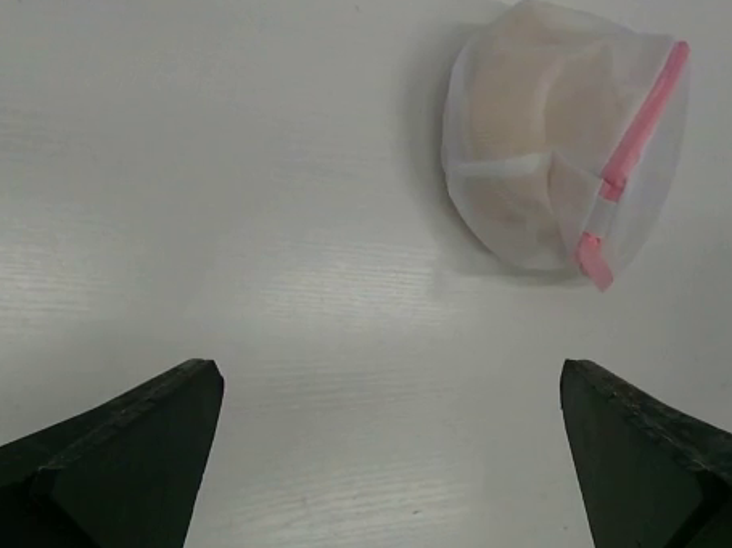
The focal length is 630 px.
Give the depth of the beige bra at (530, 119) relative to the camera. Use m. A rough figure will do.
0.36 metres.

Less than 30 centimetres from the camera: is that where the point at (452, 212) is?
No.

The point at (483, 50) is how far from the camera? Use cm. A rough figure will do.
38 centimetres.

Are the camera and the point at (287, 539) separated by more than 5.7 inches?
Yes.

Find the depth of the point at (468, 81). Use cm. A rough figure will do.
38 centimetres.

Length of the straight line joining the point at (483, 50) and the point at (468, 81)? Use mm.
20 millimetres.

